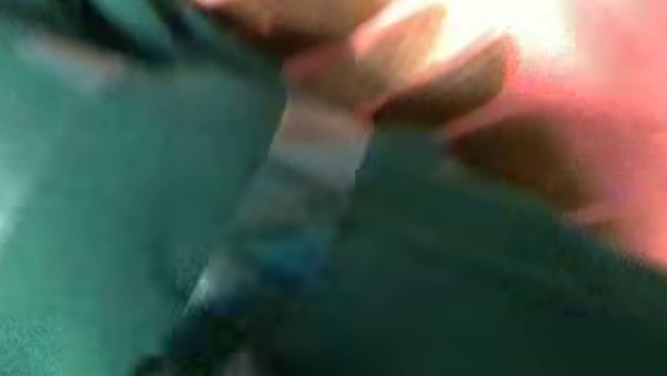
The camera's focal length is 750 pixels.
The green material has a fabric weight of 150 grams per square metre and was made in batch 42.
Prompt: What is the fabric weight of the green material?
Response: The green material has a fabric weight of 150 grams per square metre.

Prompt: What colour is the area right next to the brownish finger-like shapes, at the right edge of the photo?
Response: Pinkish red

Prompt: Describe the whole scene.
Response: The photo is a very blurry close-up dominated by dark green and teal areas. Brownish finger-like shapes and a bright pinkish-red area fill the upper right, and a pale strip with a bluish patch runs diagonally through the middle.

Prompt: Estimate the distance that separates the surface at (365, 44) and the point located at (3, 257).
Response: 6.5 cm

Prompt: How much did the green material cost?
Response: Can't tell from the photo.

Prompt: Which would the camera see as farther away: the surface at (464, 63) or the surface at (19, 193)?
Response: the surface at (464, 63)

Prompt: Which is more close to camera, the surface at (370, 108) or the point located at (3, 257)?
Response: the point located at (3, 257)

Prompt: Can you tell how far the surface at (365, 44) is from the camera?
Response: 12.2 cm

